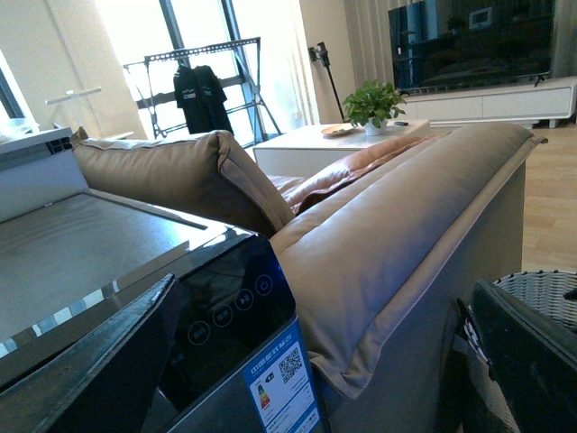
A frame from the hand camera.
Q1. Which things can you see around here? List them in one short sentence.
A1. I can see a sofa, a potted plant, a low white table, a television, a drying rack with dark clothes, a woven basket and a black panel with a blue label.

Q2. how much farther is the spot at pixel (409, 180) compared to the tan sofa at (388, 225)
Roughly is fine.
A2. 132 mm

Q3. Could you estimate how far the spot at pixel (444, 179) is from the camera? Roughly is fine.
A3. 741 mm

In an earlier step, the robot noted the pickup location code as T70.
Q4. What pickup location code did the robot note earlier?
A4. The pickup location code was T70.

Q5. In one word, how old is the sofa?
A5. Unknown

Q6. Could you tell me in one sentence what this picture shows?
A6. It shows a bright living room seen past dark gripper fingers, with a padded leather-look sofa in the middle and a television and windows beyond it.

